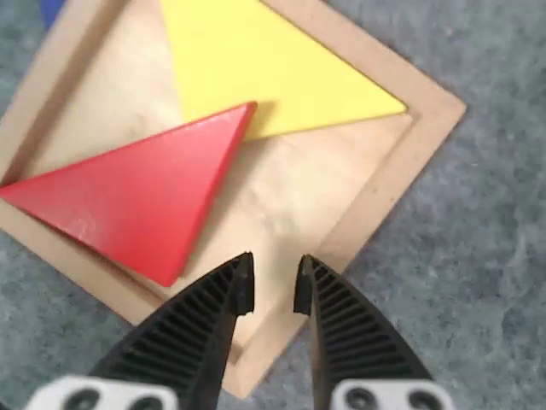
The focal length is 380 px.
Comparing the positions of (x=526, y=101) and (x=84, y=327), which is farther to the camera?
(x=84, y=327)

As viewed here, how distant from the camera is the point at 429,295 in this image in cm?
13.5

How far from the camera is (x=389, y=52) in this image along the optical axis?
0.124 metres

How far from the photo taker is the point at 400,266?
0.134 metres

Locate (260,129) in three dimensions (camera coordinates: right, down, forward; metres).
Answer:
(-0.007, -0.026, 0.131)

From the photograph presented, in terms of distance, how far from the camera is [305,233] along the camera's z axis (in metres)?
0.135

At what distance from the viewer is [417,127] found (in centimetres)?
12.5

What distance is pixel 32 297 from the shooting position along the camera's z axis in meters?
0.148

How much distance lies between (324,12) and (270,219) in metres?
0.070

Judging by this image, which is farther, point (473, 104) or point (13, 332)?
point (13, 332)

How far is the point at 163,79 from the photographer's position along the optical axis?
0.136 metres

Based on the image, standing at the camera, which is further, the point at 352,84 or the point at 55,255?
the point at 55,255

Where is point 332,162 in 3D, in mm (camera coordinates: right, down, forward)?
(17, -15, 132)

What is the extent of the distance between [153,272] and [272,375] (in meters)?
0.058

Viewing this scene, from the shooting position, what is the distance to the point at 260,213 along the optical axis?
136mm

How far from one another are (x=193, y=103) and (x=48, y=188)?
0.196ft

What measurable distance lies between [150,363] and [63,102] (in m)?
0.105

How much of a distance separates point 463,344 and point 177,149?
0.393ft

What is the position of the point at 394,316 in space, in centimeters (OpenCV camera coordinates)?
(4.0, 3.9, 13.7)

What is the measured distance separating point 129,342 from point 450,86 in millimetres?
120

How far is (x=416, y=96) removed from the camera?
0.124m
